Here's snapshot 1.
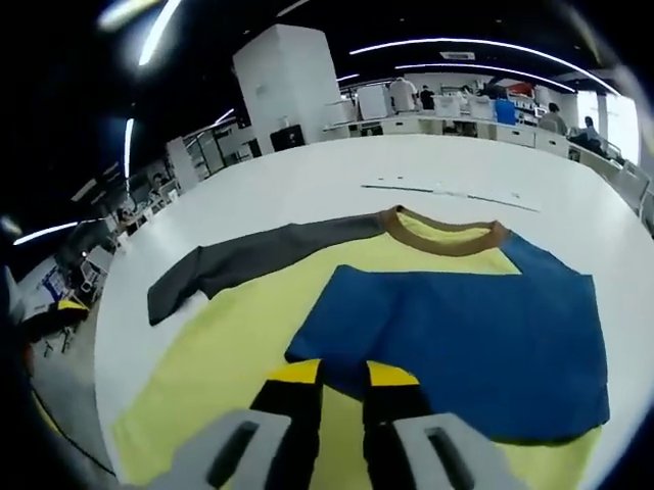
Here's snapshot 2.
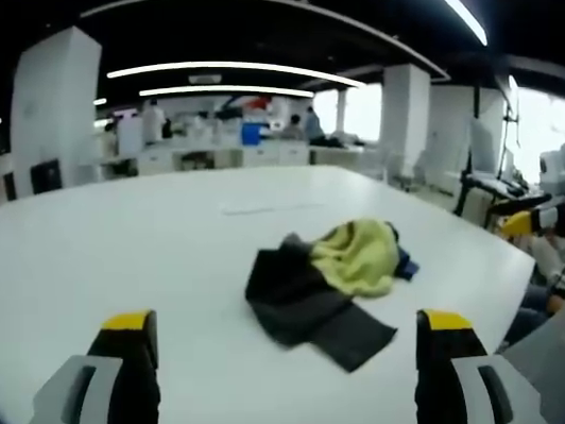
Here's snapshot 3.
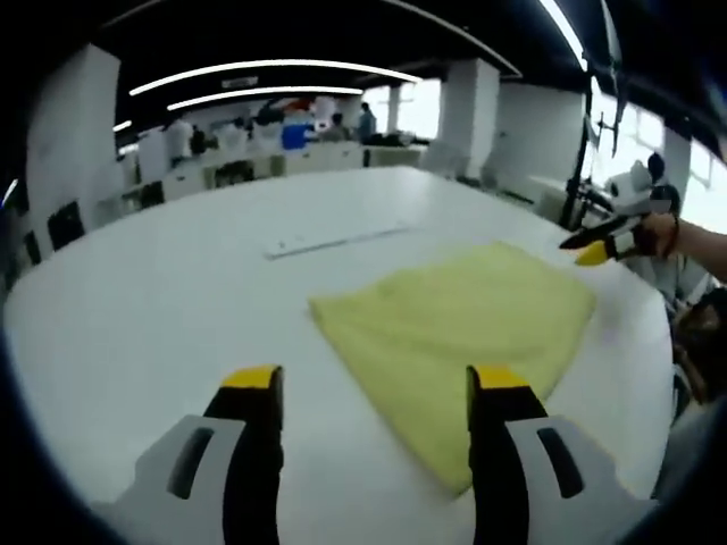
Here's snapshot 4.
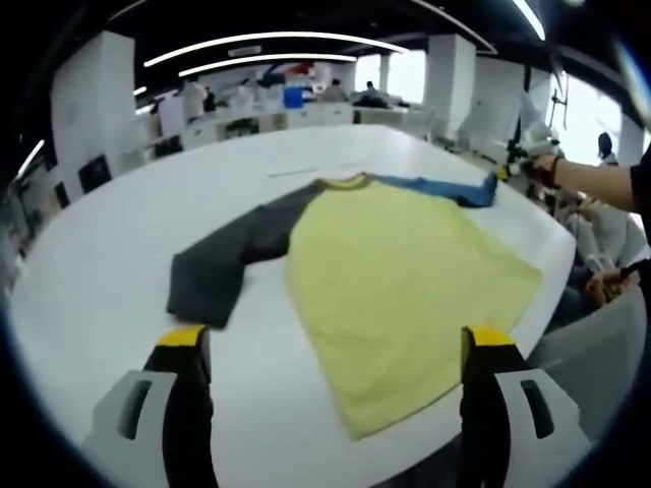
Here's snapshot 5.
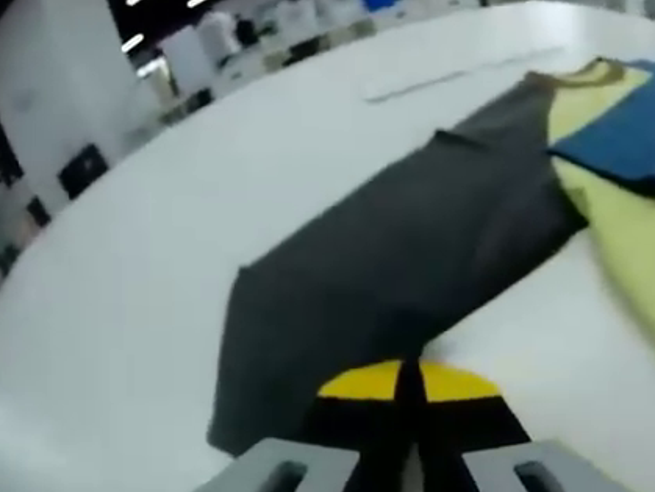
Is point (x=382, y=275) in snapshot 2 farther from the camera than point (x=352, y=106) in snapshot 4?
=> No.
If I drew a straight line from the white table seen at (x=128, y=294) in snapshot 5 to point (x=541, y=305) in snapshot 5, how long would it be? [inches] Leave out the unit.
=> 13.8
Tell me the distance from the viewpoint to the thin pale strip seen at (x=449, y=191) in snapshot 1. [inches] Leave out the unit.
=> 10.6
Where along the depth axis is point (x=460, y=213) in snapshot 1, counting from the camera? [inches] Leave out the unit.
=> 8.7
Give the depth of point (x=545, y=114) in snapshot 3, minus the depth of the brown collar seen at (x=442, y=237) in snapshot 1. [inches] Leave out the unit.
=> 100.1
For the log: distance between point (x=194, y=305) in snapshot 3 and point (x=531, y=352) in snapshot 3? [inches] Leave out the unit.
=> 15.2
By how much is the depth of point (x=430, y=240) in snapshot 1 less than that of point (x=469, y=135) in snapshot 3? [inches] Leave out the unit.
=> 126.7
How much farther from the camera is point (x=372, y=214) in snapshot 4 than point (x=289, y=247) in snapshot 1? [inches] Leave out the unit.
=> 5.0
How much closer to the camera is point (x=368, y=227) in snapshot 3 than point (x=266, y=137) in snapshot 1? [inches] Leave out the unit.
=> 84.9
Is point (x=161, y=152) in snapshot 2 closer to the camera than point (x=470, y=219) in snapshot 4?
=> No.
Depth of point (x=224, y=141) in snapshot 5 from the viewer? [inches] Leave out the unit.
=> 20.3
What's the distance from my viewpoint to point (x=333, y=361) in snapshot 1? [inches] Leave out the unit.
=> 4.8
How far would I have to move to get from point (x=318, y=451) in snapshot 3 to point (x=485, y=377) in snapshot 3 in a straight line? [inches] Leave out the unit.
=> 4.8
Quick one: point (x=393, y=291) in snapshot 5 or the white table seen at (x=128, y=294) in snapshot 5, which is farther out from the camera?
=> white table seen at (x=128, y=294) in snapshot 5
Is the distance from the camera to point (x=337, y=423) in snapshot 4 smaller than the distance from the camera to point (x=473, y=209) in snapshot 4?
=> Yes.
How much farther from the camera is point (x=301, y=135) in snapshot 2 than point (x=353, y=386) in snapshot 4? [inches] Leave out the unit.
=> 156.0
